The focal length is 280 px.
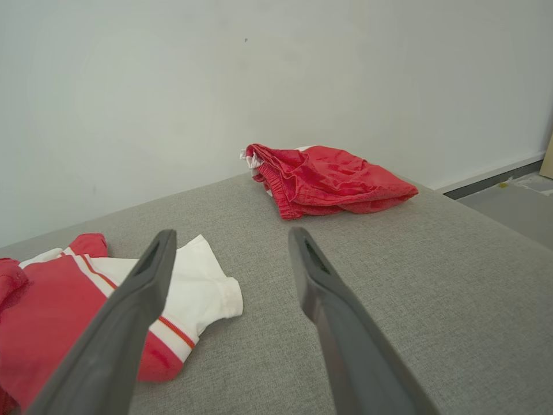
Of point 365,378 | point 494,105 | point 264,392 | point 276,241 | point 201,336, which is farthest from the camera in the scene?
point 494,105

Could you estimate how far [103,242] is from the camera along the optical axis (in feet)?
0.99

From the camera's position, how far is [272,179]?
339 mm

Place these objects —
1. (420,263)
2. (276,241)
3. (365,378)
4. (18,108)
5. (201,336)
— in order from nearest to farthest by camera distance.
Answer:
(365,378)
(201,336)
(420,263)
(276,241)
(18,108)

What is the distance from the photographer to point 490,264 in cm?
24.4

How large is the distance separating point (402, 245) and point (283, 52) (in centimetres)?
49.1

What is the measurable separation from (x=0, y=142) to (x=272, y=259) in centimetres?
58.3

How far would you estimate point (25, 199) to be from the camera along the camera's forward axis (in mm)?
520

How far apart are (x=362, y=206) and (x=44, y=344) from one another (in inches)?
12.09

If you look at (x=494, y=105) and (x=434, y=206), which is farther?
(x=494, y=105)

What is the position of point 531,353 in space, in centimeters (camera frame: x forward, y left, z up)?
(17.2, -15.1, -8.6)

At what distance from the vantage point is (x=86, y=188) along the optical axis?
55.5 cm

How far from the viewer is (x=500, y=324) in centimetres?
19.2

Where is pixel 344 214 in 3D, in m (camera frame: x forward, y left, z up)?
(0.336, -0.076, -0.008)

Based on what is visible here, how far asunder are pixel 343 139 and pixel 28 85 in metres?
0.66

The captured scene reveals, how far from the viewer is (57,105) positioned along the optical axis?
493 millimetres

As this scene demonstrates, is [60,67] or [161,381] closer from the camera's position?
[161,381]

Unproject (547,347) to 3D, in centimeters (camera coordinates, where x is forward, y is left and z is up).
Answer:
(17.5, -16.3, -8.4)

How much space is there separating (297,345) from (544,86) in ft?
3.61

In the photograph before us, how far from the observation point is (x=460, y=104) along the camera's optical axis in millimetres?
799

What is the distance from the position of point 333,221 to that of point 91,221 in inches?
14.32

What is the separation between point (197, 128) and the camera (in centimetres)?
59.5

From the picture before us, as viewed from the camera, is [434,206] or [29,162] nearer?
[434,206]
